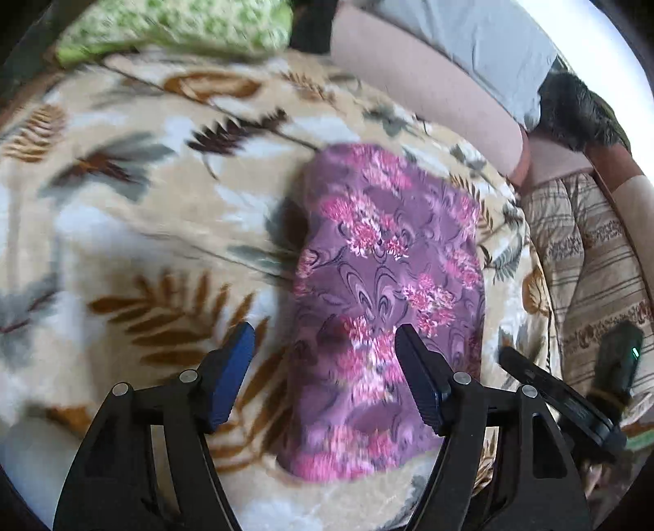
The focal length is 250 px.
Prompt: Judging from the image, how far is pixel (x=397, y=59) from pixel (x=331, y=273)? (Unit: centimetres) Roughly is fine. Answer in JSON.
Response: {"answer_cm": 53}

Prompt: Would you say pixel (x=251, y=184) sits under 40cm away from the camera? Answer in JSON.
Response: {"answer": true}

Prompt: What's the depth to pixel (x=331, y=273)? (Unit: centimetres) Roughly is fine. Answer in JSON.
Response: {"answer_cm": 16}

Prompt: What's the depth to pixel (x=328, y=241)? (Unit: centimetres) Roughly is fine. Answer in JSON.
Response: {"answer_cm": 17}

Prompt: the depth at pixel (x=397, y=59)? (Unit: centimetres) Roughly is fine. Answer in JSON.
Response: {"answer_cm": 39}

